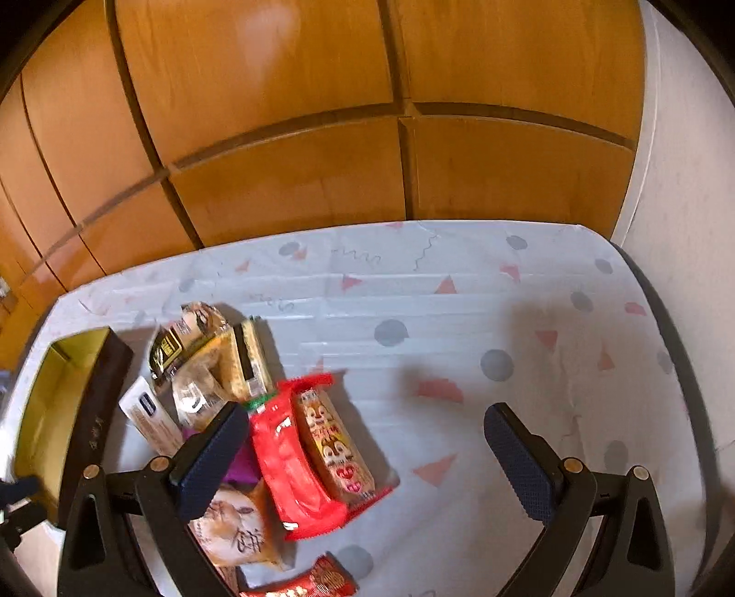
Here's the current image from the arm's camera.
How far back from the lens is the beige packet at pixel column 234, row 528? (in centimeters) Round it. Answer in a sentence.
The scene depth at the beige packet at pixel column 234, row 528 is 14 cm.
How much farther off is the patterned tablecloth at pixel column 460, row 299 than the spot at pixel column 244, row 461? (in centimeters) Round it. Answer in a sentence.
In this image, the patterned tablecloth at pixel column 460, row 299 is behind the spot at pixel column 244, row 461 by roughly 9 cm.
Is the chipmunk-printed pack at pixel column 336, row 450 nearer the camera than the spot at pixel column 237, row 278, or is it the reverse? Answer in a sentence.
Of the chipmunk-printed pack at pixel column 336, row 450 and the spot at pixel column 237, row 278, nearest the camera position is the chipmunk-printed pack at pixel column 336, row 450.
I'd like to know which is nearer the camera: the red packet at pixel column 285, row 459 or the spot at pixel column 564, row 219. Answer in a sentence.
Checking the red packet at pixel column 285, row 459 against the spot at pixel column 564, row 219, the one with less depth is the red packet at pixel column 285, row 459.
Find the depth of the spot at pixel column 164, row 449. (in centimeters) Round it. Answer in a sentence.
The range from the camera to the spot at pixel column 164, row 449 is 19 cm.
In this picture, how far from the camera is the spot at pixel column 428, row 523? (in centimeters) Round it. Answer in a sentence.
From the lens, the spot at pixel column 428, row 523 is about 16 cm away.
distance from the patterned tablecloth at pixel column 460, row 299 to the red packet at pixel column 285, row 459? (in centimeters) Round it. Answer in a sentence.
The actual distance between the patterned tablecloth at pixel column 460, row 299 and the red packet at pixel column 285, row 459 is close to 22 cm.
